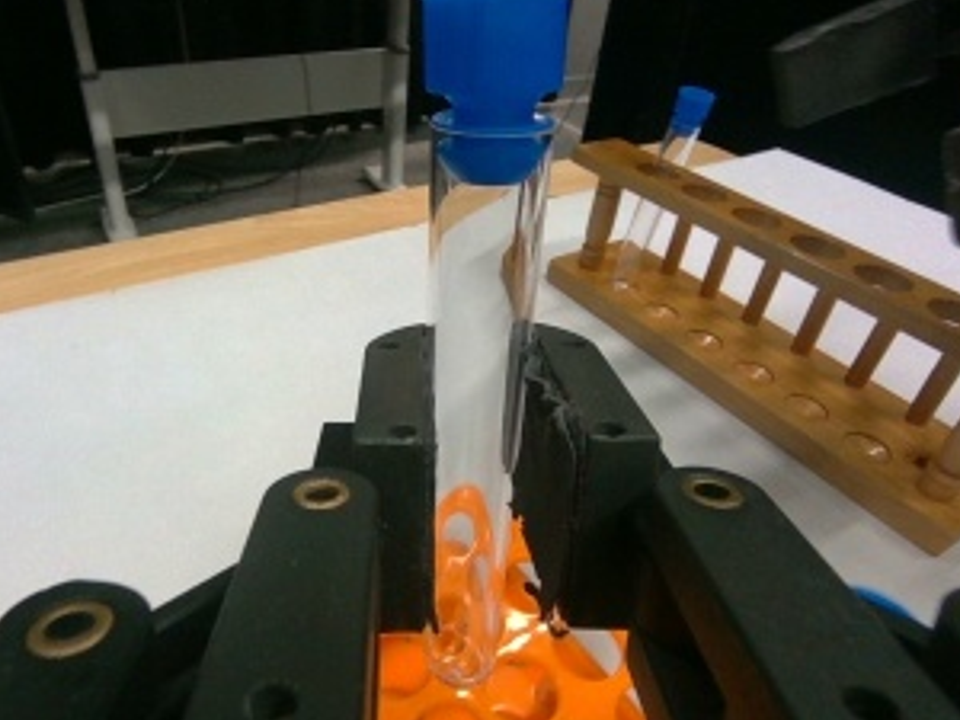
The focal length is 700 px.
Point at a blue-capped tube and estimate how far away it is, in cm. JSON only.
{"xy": [491, 24], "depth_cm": 6.2}
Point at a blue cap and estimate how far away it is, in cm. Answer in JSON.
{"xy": [696, 100], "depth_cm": 32.8}
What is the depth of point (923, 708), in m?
0.046
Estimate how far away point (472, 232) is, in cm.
7.3
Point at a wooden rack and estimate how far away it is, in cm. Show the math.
Location: (920, 468)
Endpoints: (759, 427), (843, 244)
Apparent size = √((843 - 759)² + (427 - 244)²) = 201 px
Real size ≈ 8.8 cm
Depth = focal length · real size / apparent size = 700 · 8.8 / 201 = 30.6 cm
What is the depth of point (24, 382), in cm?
32.9
